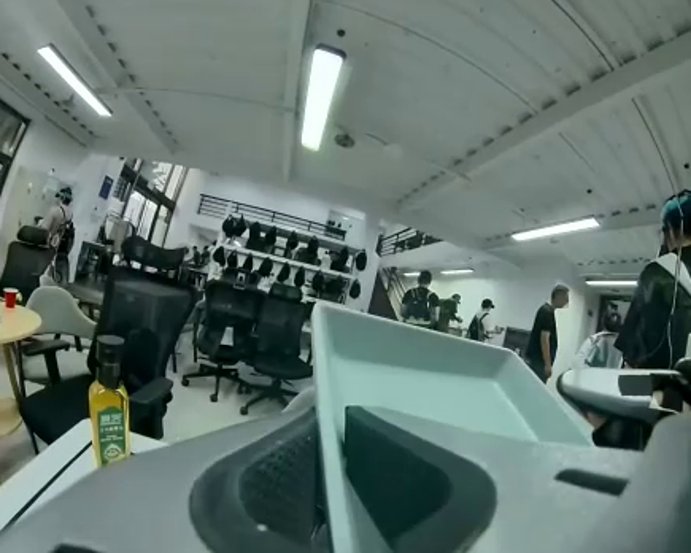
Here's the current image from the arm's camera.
the depth at the spot at pixel (504, 156)?
A. 13.1 feet
B. 28.1 feet
C. 6.1 feet
D. 2.9 feet
Answer:
C. 6.1 feet
Tell me if the spot at pixel (137, 145) is nearer to the camera than 4 feet.
A. Yes
B. No
Answer:
B. No
Which one is closer to the lens, the spot at pixel (472, 142) or the spot at pixel (345, 178), in this image?
A. the spot at pixel (345, 178)
B. the spot at pixel (472, 142)
Answer:
B. the spot at pixel (472, 142)
Say the depth of the spot at pixel (259, 255).
A. 9.0 feet
B. 17.5 feet
Answer:
A. 9.0 feet
Nearer to camera: the spot at pixel (521, 199), or the spot at pixel (277, 331)?
A. the spot at pixel (277, 331)
B. the spot at pixel (521, 199)
Answer:
A. the spot at pixel (277, 331)
